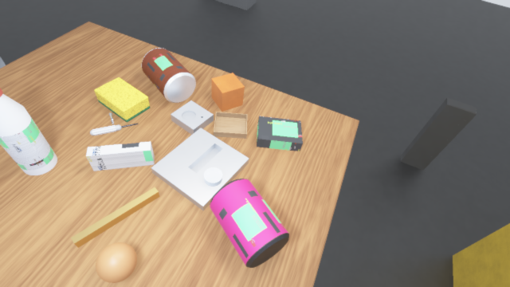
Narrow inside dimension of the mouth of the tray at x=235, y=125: 5.4 cm
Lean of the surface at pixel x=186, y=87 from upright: 0°
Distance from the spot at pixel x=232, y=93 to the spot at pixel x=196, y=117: 9.0 cm
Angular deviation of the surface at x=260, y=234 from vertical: 75°
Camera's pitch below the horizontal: 49°
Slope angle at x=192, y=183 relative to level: 0°
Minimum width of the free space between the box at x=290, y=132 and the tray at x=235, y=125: 2.1 cm
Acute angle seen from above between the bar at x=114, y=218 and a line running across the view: 43°
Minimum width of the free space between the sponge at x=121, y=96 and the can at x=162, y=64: 2.8 cm
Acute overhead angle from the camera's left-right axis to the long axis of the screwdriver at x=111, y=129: 23°
